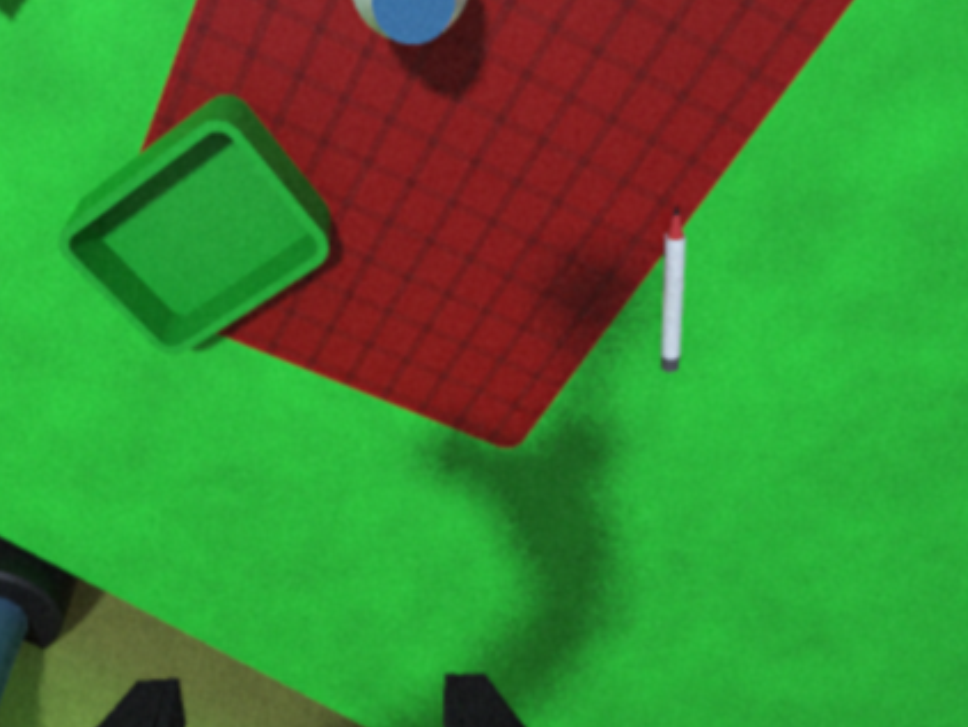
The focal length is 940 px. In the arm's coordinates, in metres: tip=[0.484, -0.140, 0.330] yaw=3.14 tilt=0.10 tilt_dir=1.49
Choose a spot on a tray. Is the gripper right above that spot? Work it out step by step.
Tray: at (198, 228)
Going straight down, the gripper lands at: (351, 33)
Gap right in the picture ≈ -0.085 m
Gap up in the picture ≈ -0.098 m
Picture right, in the arm's axes = (cos(yaw), sin(yaw)) = (cos(3.14), sin(3.14)) = (-1.000, 0.002)
Picture up, in the arm's axes = (-sin(yaw), cos(yaw)) = (-0.002, -1.000)
Move = gap right × picture right + gap up × picture up = -0.085 × (-1.000, 0.002) + (-0.098) × (-0.002, -1.000) = (0.085, 0.098) m
New position = tip + move = (0.484, -0.140) + (0.085, 0.098) = (0.569, -0.042) m
Length of the move = √(0.085² + 0.098²) = 0.130 m
Lined up (within 0.02 m)? 0.130 ≥ 0.02, so no
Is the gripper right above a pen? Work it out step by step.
Pen: at (673, 294)
Going straight down, the gripper lands at: (351, 33)
Gap right in the picture ≈ 0.172 m
Gap up in the picture ≈ -0.140 m
Picture right, in the arm's axes = (cos(yaw), sin(yaw)) = (cos(3.14), sin(3.14)) = (-1.000, 0.002)
Picture up, in the arm's axes = (-sin(yaw), cos(yaw)) = (-0.002, -1.000)
Move = gap right × picture right + gap up × picture up = 0.172 × (-1.000, 0.002) + (-0.140) × (-0.002, -1.000) = (-0.172, 0.140) m
New position = tip + move = (0.484, -0.140) + (-0.172, 0.140) = (0.312, 0.000) m
Length of the move = √((-0.172)² + 0.140²) = 0.222 m
Lined up (within 0.02 m)? 0.222 ≥ 0.02, so no
